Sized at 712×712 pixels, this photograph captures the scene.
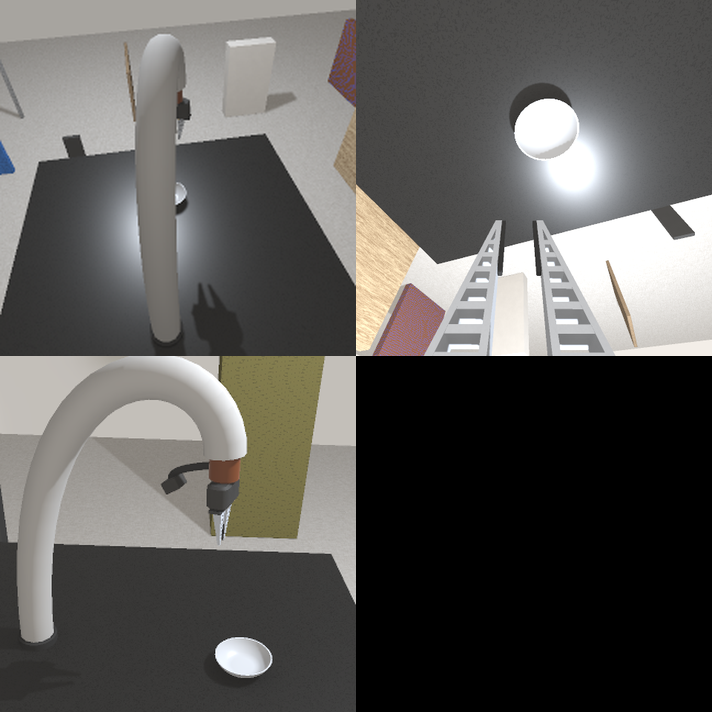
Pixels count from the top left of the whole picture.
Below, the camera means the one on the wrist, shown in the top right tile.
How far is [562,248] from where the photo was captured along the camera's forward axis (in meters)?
2.059

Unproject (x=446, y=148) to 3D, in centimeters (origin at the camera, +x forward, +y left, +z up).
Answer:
(45.0, 19.9, 6.6)

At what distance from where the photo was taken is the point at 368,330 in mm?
1197

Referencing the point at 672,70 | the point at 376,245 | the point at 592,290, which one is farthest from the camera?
the point at 592,290

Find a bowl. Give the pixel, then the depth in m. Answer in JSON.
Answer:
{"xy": [546, 129], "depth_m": 0.436}

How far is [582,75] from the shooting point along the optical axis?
38.7 cm

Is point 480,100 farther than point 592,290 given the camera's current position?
No

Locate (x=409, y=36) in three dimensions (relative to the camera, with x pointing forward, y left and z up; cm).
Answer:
(33.3, 21.2, 24.1)

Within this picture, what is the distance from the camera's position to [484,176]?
1.631 ft

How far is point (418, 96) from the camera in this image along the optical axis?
0.387 meters

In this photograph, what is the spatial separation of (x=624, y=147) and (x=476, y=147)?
32.8cm

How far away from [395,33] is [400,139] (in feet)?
0.651

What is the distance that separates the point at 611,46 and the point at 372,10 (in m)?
0.395

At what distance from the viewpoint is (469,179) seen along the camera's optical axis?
49.8 centimetres

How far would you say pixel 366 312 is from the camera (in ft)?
3.983

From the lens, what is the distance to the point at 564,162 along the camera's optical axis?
48.7 centimetres

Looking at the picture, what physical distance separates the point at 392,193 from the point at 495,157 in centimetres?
29.5
